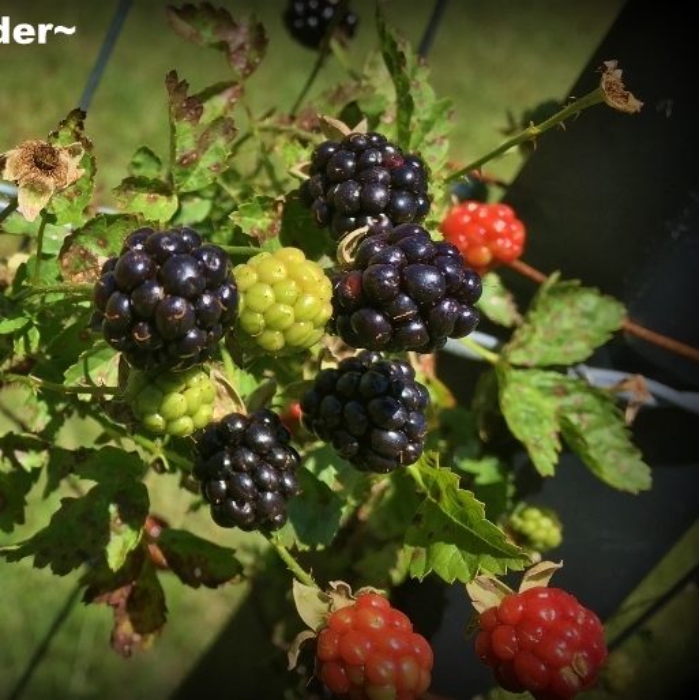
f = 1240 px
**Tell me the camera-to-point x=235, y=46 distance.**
26.4 centimetres

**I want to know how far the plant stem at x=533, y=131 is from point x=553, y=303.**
8.5 centimetres

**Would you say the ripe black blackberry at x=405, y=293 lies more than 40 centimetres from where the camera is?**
Nope

